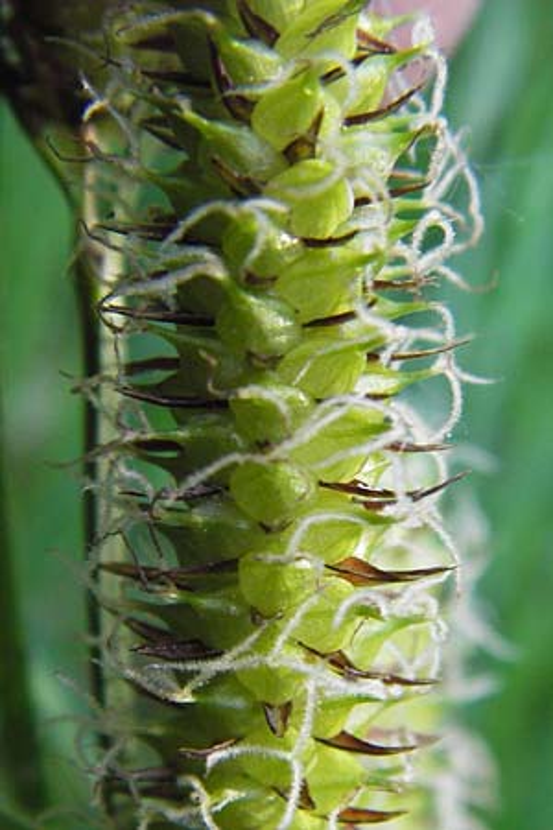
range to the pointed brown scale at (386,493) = 6.7 centimetres
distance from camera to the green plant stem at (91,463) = 7.6 centimetres
